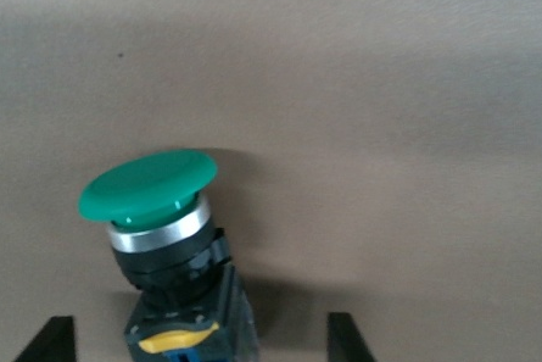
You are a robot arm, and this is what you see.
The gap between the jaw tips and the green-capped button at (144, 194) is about 6.6 centimetres.
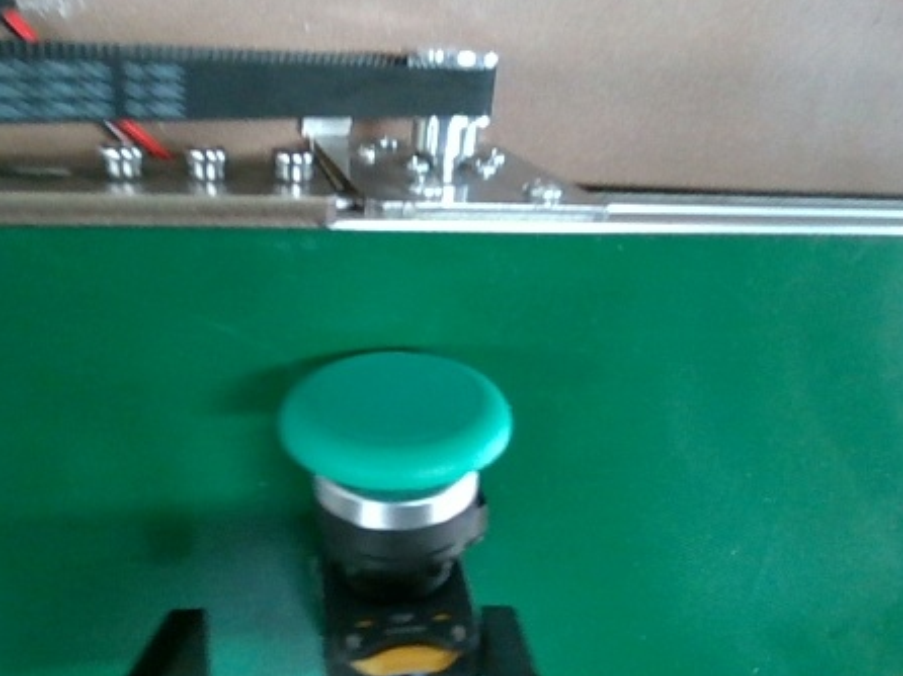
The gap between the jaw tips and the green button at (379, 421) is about 5.9 centimetres.
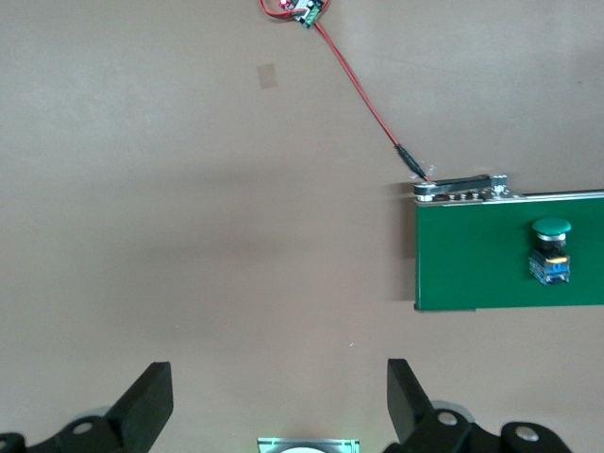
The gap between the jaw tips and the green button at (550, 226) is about 43.0 centimetres.
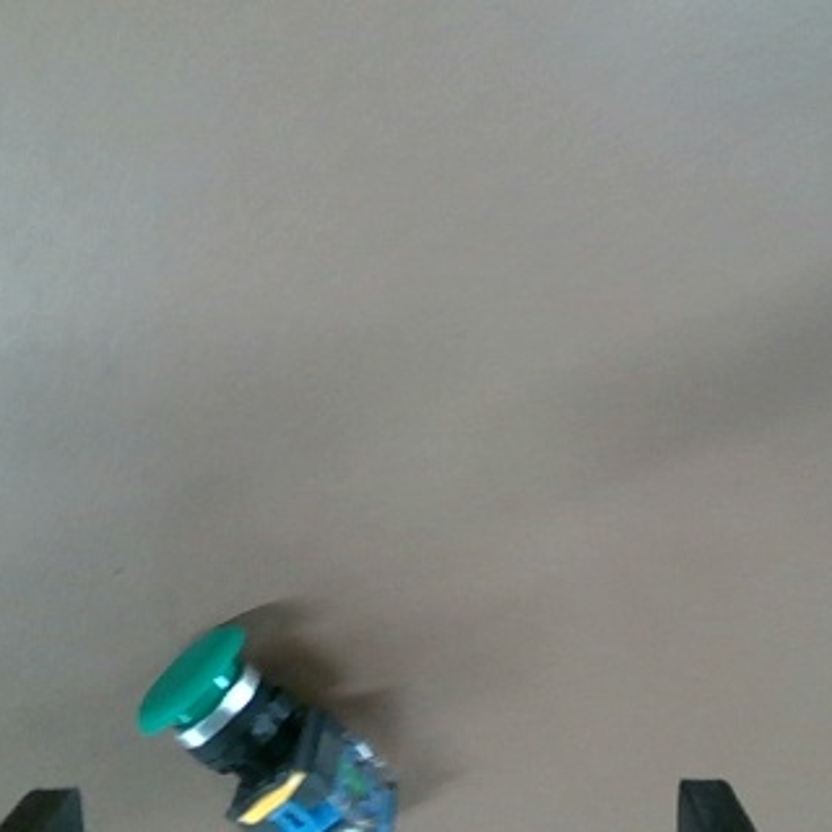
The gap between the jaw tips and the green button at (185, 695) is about 13.0 centimetres.
